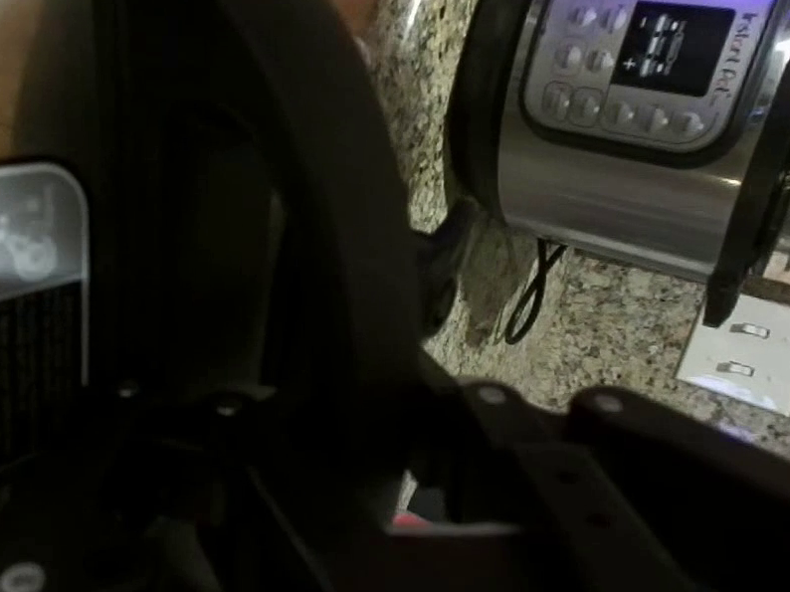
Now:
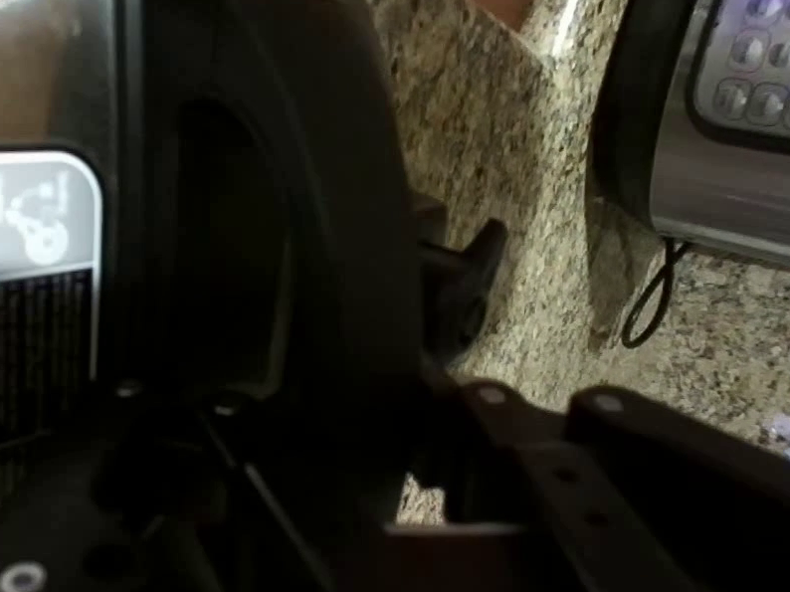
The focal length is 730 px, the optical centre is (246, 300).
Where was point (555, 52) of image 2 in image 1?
[398, 53]
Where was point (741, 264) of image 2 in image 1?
[623, 267]
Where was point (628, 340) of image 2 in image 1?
[510, 337]
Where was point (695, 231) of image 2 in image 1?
[542, 229]
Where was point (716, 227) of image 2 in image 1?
[562, 225]
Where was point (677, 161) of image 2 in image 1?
[518, 161]
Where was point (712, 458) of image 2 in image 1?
on the gripper
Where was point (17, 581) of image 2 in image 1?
on the gripper
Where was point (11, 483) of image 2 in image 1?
on the gripper
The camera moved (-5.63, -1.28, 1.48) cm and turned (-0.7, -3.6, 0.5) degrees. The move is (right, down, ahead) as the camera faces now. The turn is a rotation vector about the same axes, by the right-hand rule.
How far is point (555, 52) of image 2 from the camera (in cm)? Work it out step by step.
Same point in image 1: (398, 53)
Lens distortion: small
With the camera's turn undone = (398, 53) rotated by (0.7, 3.6, -0.5) degrees = (445, 38)
Parallax in x = 445 − 555 = -110 px
Pixels from centre = 445 − 246 = 199 px
Depth = (focal length × move right − pixels from centre × move ahead) / parallax = (730 × (-5.63) − 199 × 1.48) / (-110) = (-4109.9 − 294.52) / (-110) = -4404.42 / (-110) = 40.0 cm
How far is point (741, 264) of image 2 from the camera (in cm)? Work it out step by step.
Same point in image 1: (623, 267)
Lens distortion: small
With the camera's turn undone = (623, 267) rotated by (0.7, 3.6, -0.5) degrees = (683, 253)
Parallax in x = 683 − 741 = -58 px
Pixels from centre = 683 − 246 = 437 px
Depth = (focal length × move right − pixels from centre × move ahead) / parallax = (730 × (-5.63) − 437 × 1.48) / (-58) = (-4109.9 − 646.76) / (-58) = -4756.66 / (-58) = 82.0 cm
